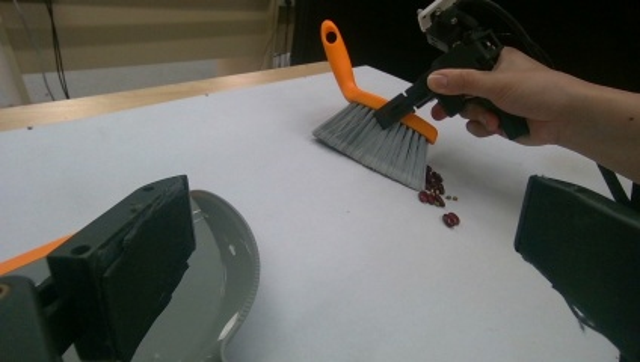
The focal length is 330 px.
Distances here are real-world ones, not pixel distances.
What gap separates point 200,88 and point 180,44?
3.851 feet

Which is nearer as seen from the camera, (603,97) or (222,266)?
(222,266)

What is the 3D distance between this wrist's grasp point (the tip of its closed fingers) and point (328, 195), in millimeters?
204

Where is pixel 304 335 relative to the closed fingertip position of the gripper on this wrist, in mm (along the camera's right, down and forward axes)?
(-19, 91, 85)

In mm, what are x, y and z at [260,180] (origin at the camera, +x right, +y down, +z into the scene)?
(-58, -1, 317)

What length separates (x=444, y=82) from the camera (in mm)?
310

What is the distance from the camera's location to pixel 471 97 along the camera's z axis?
33.0cm

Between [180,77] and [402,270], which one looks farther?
[180,77]

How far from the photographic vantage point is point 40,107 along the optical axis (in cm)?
38.6

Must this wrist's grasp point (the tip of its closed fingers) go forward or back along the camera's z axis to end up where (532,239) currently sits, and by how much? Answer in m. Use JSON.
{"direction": "back", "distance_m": 0.026}

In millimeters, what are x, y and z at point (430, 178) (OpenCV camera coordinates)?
(124, -3, 367)

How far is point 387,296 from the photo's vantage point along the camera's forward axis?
0.23 metres

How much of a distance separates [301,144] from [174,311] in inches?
9.46

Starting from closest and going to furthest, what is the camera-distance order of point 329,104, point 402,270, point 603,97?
point 402,270 → point 603,97 → point 329,104

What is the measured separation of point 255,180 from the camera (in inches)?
12.43

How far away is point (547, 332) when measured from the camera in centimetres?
22.5

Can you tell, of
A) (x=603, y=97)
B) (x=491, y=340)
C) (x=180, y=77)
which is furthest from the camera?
(x=180, y=77)

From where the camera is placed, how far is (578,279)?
7.2 cm

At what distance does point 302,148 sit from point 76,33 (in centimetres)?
133.5

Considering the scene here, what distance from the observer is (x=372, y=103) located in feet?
1.25

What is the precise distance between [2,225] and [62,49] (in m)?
1.35

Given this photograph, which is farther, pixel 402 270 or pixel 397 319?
pixel 402 270

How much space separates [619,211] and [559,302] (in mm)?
238

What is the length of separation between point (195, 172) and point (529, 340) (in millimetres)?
298

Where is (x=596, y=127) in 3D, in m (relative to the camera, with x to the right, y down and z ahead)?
(0.241, -0.047, 0.283)

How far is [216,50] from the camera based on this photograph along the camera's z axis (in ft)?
5.27

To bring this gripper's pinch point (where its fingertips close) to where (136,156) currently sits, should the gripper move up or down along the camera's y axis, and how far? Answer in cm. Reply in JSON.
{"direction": "up", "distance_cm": 2.6}
